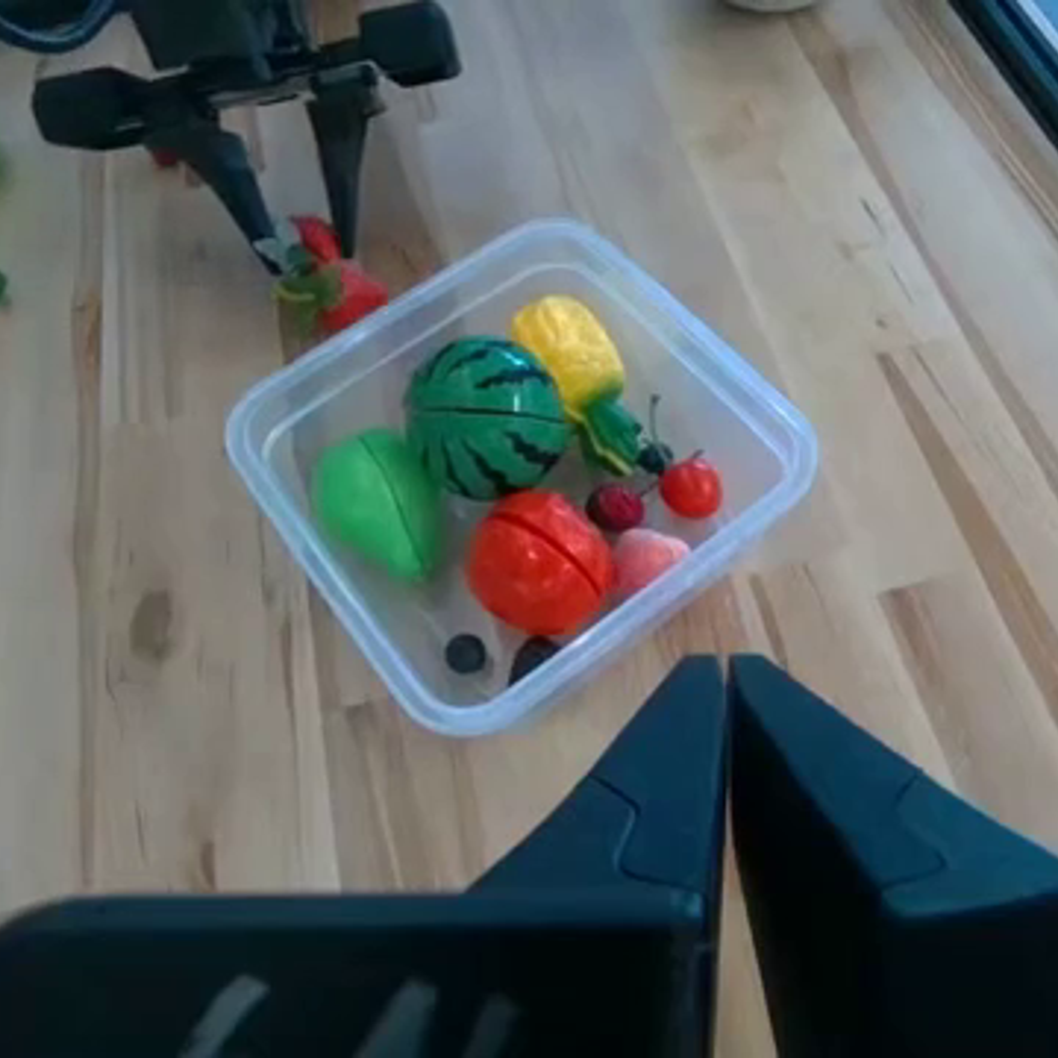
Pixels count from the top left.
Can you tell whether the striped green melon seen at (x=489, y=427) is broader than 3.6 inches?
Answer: no
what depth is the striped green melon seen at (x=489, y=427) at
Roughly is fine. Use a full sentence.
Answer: The striped green melon seen at (x=489, y=427) has a depth from the camera of 14 inches.
